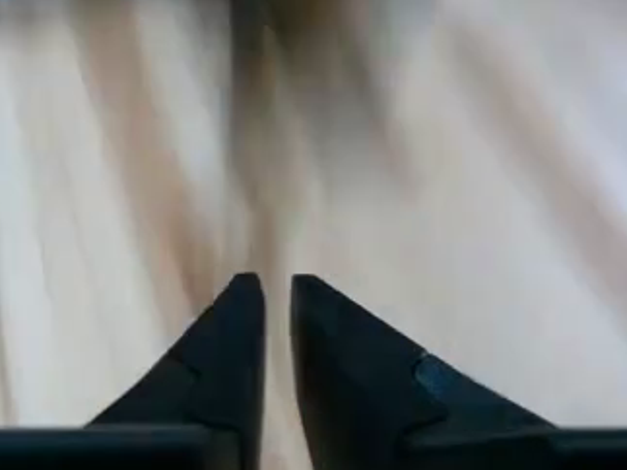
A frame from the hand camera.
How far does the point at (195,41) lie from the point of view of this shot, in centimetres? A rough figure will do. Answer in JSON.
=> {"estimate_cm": 39}
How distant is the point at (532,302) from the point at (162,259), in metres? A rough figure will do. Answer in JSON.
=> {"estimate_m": 0.19}
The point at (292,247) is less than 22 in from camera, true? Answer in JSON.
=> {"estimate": true}
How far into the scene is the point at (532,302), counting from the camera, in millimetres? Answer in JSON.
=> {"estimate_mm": 335}
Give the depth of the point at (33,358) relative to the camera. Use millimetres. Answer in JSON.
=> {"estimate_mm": 282}
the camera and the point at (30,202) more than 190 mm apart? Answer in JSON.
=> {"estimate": true}
